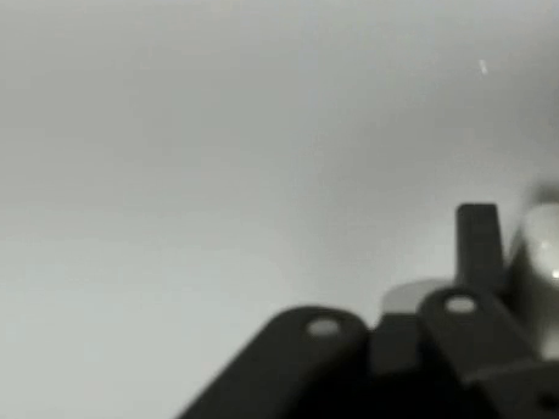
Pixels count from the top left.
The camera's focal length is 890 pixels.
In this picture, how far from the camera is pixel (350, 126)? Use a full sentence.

Looking through the camera, pixel (350, 126) is about 21.1 cm away.

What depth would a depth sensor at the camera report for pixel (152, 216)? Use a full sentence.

In this image, the depth of pixel (152, 216) is roughly 22.7 cm.

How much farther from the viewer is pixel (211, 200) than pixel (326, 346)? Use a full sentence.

The range offset of pixel (211, 200) beyond pixel (326, 346) is 10.8 cm.

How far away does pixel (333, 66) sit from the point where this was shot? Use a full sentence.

The distance between the lens and pixel (333, 66) is 20.6 cm.

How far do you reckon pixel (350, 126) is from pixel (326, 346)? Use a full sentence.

Going straight from pixel (350, 126) to pixel (326, 346) covers 10.3 cm.

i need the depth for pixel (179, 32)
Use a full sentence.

In this image, the depth of pixel (179, 32) is roughly 20.7 cm.

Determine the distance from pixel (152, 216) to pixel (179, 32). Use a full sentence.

The estimated distance from pixel (179, 32) to pixel (152, 216) is 4.6 cm.

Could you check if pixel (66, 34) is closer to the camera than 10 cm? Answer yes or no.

no

